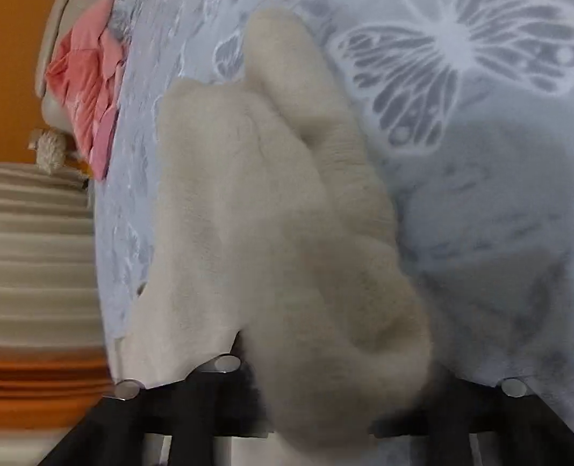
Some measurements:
Operator: Compute the depth of the point at 80,218 in camera coordinates.
Robot: 186.1 cm
Operator: depth from camera for the point at 525,72
Robot: 8.0 cm
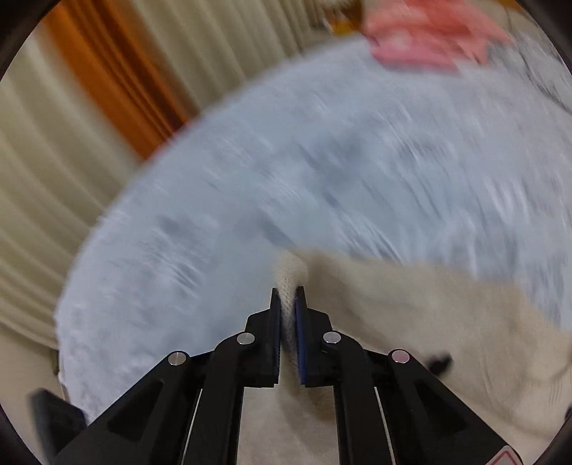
Operator: Compute the depth of the point at 411,109 in camera coordinates.
Robot: 27.3 cm
Operator: depth from camera for the point at 207,232
Robot: 25.2 cm
